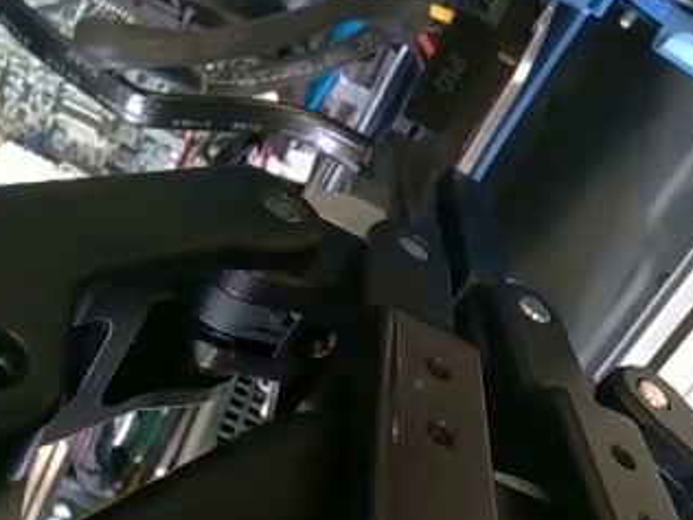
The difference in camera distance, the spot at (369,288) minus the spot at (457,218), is -3.9 centimeters.
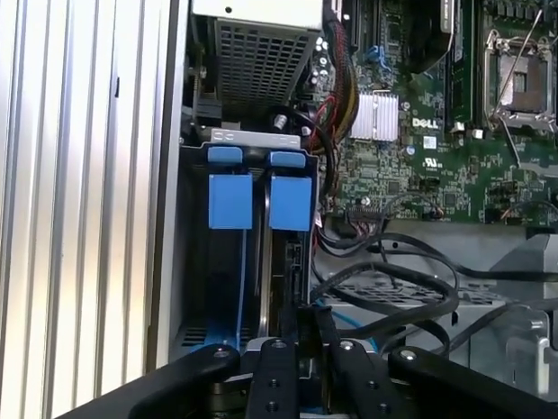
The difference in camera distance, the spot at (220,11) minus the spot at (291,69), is -4.9 centimeters.
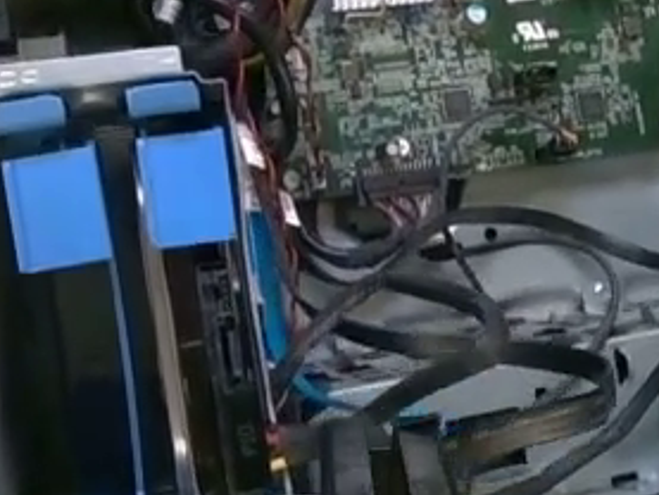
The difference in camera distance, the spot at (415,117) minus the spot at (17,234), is 16.6 centimeters.
